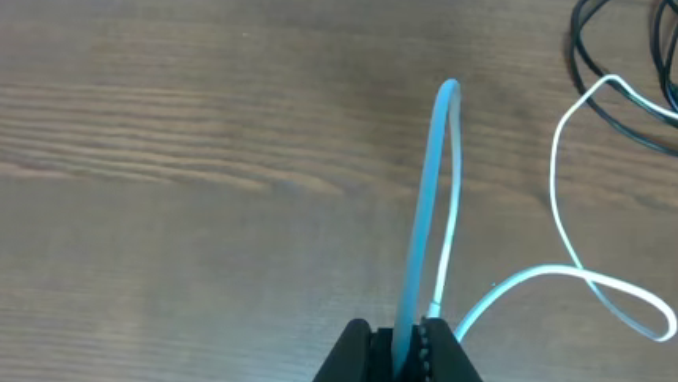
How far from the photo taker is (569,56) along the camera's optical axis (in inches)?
16.75

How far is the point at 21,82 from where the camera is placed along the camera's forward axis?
46.0 centimetres

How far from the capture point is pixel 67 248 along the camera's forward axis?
43.1 cm

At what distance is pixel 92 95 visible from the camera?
1.486 ft

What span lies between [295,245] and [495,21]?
0.856 ft

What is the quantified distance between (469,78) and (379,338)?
0.38m

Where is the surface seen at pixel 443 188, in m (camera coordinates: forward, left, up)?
(0.414, -0.087, 0.002)

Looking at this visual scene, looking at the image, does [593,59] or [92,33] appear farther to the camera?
[92,33]

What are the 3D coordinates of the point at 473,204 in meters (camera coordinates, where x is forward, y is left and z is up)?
(0.411, -0.111, -0.011)

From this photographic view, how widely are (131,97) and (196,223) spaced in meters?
0.12

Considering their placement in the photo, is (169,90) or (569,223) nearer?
(569,223)

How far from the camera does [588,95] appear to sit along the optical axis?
0.42 m

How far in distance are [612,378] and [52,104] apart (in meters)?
0.51

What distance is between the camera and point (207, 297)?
0.41m

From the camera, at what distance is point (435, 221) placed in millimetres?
411

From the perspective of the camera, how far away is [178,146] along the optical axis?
1.441 ft

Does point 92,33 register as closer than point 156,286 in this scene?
No
